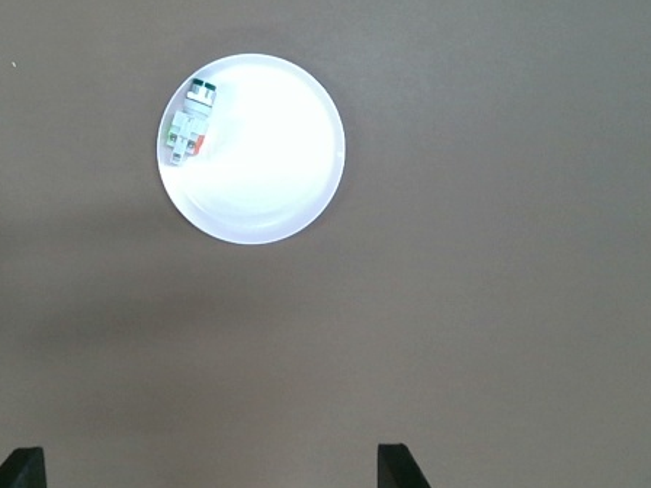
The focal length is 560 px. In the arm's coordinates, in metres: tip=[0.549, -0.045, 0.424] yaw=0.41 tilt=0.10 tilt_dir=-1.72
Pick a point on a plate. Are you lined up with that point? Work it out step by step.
Plate: pixel (263, 176)
Spot straight below the gripper: (255, 228)
Offset right in the picture ≈ 0.009 m
Offset up in the picture ≈ 0.053 m
Picture right, in the arm's axes = (cos(yaw), sin(yaw)) = (cos(0.41), sin(0.41)) = (0.917, 0.399)
Picture up, in the arm's axes = (-sin(yaw), cos(yaw)) = (-0.399, 0.917)
Move = offset right · picture right + offset up · picture up = 0.009 · (0.917, 0.399) + 0.053 · (-0.399, 0.917) = (-0.013, 0.052) m
New position = tip + move = (0.549, -0.045) + (-0.013, 0.052) = (0.536, 0.007) m
Distance to move = √((-0.013)² + 0.052²) = 0.054 m
Lined up (within 0.02 m)? 0.054 ≥ 0.02, so no
